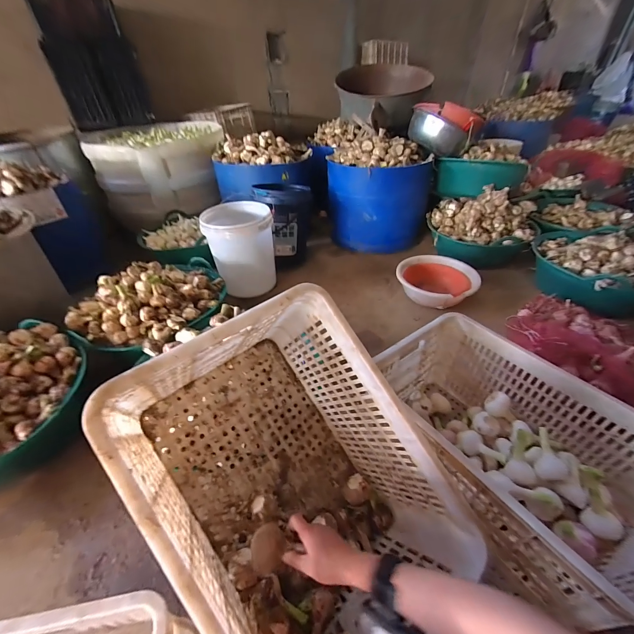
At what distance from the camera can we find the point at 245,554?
52.8cm

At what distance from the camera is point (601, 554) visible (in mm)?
554

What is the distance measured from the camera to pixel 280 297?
0.45 meters

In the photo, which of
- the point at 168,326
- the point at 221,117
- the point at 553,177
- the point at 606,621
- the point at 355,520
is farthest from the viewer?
the point at 221,117

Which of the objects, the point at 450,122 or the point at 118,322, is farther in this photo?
the point at 450,122

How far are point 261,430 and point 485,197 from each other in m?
1.46

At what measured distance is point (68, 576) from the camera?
2.094 feet

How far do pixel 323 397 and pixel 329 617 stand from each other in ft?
1.21

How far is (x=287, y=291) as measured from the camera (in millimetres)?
465

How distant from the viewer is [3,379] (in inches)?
32.03

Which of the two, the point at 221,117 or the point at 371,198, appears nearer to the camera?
the point at 371,198

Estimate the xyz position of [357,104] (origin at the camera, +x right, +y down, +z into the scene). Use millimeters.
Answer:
(242, -1270, 1768)

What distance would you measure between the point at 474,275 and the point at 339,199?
83.9cm

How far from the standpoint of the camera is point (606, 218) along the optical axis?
141.4 cm

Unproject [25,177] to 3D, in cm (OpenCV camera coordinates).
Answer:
(-128.4, -61.7, 130.5)

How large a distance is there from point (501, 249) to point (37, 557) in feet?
6.05

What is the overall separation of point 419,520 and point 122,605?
500mm

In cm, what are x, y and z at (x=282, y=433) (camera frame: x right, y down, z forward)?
(-7.6, 25.9, 66.1)

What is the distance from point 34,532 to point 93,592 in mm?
246

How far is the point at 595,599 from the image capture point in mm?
391

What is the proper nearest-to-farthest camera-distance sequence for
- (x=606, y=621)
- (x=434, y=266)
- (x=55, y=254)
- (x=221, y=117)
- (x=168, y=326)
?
(x=606, y=621)
(x=168, y=326)
(x=434, y=266)
(x=55, y=254)
(x=221, y=117)

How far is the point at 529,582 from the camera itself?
0.50 meters

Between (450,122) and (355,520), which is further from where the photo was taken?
(450,122)
